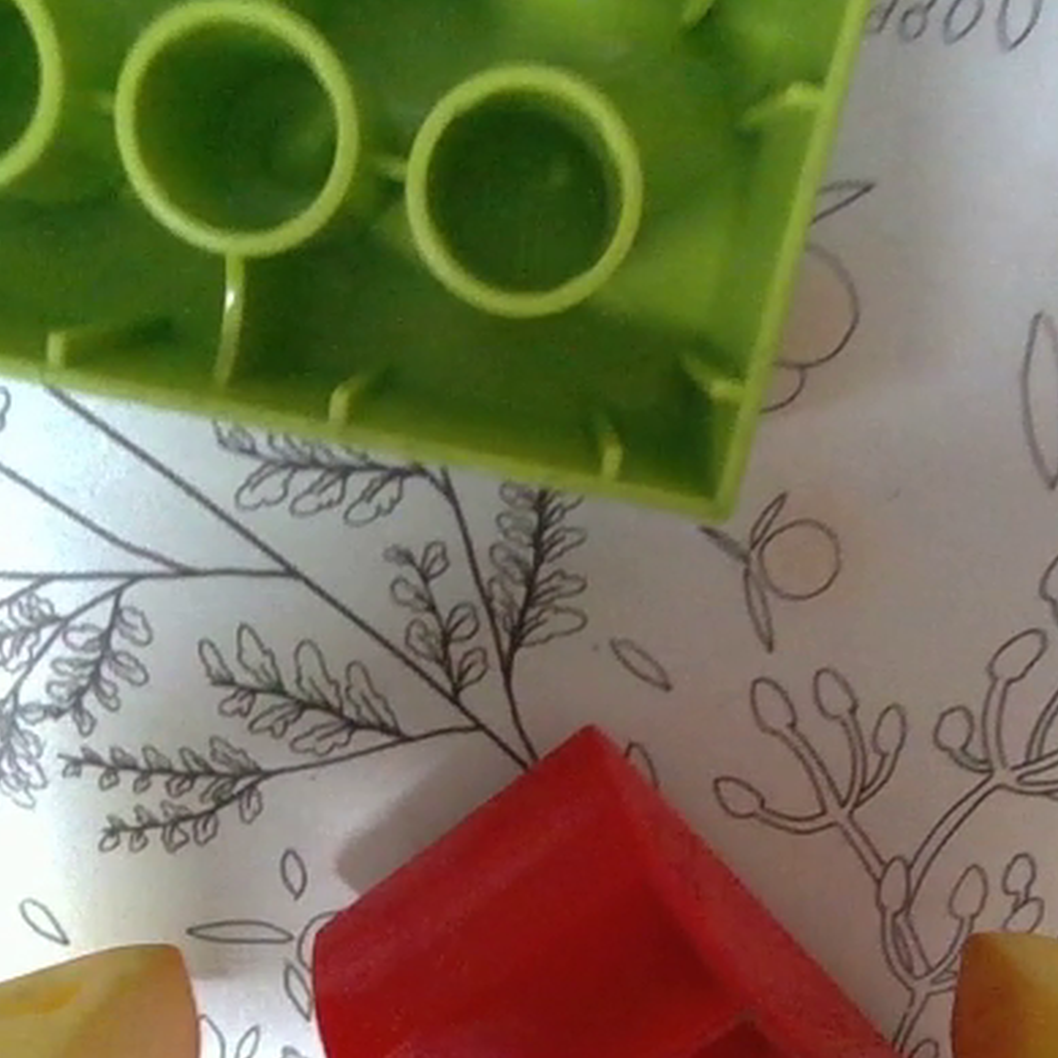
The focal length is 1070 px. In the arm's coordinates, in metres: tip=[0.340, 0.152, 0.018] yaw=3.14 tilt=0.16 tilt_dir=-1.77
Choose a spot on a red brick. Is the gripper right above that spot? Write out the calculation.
Red brick: at (556, 942)
Where the gripper would land: (576, 988)
Offset right in the image ≈ -0.001 m
Offset up in the image ≈ 0.013 m
Image right, in the arm's axes = (cos(yaw), sin(yaw)) = (cos(3.14), sin(3.14)) = (-1.000, 0.002)
Image up, in the arm's axes = (-sin(yaw), cos(yaw)) = (-0.002, -1.000)
Move = offset right · image right + offset up · image up = -0.001 · (-1.000, 0.002) + 0.013 · (-0.002, -1.000) = (0.001, -0.013) m
Target = tip + move = (0.340, 0.152) + (0.001, -0.013) = (0.341, 0.139) m
Distance to move = √(0.001² + (-0.013)²) = 0.013 m
Lined up (within 0.02 m)? 0.013 < 0.02, so yes
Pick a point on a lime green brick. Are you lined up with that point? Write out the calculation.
Lime green brick: at (284, 178)
Where the gripper would land: (576, 988)
Offset right in the image ≈ -0.019 m
Offset up in the image ≈ 0.067 m
Image right, in the arm's axes = (cos(yaw), sin(yaw)) = (cos(3.14), sin(3.14)) = (-1.000, 0.002)
Image up, in the arm's axes = (-sin(yaw), cos(yaw)) = (-0.002, -1.000)
Move = offset right · image right + offset up · image up = -0.019 · (-1.000, 0.002) + 0.067 · (-0.002, -1.000) = (0.019, -0.067) m
Target = tip + move = (0.340, 0.152) + (0.019, -0.067) = (0.359, 0.085) m
Distance to move = √(0.019² + (-0.067)²) = 0.070 m
Lined up (within 0.02 m)? 0.070 ≥ 0.02, so no
